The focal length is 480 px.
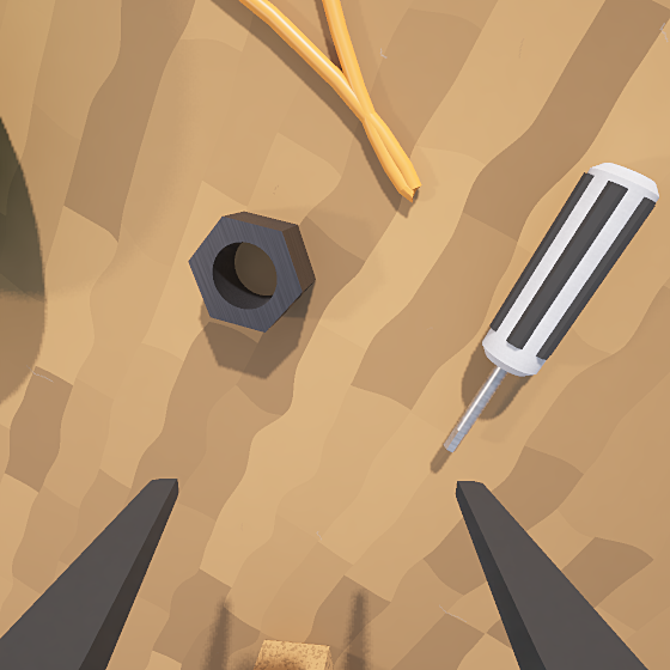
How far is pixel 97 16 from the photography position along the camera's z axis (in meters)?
0.172

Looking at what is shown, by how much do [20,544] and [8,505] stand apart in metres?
0.028

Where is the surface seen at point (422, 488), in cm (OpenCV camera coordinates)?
(3.9, 6.8, 21.0)

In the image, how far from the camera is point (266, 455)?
0.222m

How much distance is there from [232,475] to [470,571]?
0.394ft

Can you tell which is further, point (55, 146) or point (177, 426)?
point (177, 426)

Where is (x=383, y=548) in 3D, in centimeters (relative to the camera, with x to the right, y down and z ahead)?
(2.3, 10.1, 22.6)

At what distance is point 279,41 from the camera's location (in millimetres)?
163

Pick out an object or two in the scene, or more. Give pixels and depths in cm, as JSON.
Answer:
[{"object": "nut", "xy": [226, 281], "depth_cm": 18.5}, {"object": "screwdriver", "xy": [561, 278], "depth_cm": 14.8}]

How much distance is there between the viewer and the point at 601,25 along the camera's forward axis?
5.64 inches

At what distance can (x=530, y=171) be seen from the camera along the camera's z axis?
160 millimetres

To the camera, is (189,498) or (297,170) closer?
(297,170)

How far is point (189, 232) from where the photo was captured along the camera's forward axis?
0.633 feet

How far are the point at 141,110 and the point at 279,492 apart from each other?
0.174 m

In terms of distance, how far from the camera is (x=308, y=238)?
7.23 inches

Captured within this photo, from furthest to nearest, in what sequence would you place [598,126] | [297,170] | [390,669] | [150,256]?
[390,669] → [150,256] → [297,170] → [598,126]

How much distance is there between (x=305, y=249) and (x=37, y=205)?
0.392 ft

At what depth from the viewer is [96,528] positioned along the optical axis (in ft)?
0.859
